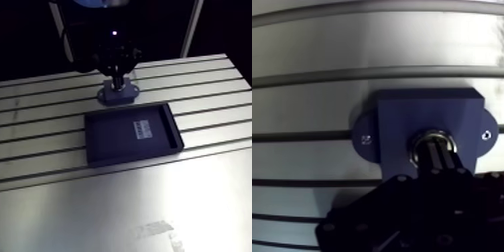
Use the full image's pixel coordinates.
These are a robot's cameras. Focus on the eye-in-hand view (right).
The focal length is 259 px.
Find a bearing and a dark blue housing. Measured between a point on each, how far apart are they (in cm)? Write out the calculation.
Bearing: at (425, 136), depth ≈ 17.7 cm
Dark blue housing: at (396, 114), depth ≈ 17.6 cm
Gap in the image plane ≈ 2.5 cm
Depth gap = 17.7 - 17.6 = 0.1 cm
Straight-line distance = √(gap in the image plane² + depth gap²) = √(2.5² + 0.1²) = 2.5 cm
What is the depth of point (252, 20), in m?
0.171
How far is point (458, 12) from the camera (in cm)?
16.8
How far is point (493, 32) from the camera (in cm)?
17.3
